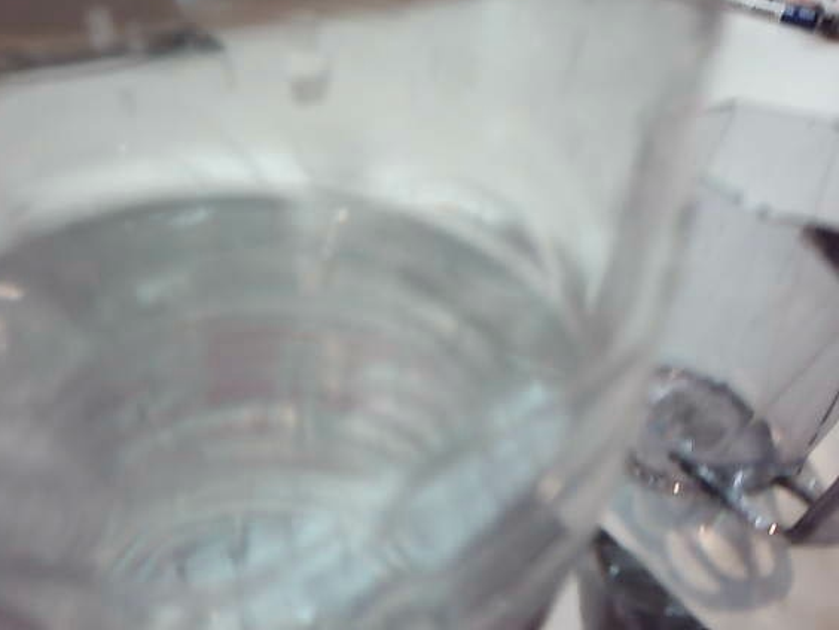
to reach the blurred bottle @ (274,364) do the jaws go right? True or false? False
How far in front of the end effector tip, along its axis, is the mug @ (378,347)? Around 15.5 cm to go.
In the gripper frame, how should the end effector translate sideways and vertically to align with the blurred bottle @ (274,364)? It's 3.1 cm left and 7.5 cm down.
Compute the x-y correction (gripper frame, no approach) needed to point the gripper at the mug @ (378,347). You'd move 0.9 cm right and 7.6 cm down.
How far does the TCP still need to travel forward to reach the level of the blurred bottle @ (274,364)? That'd be 14.3 cm.
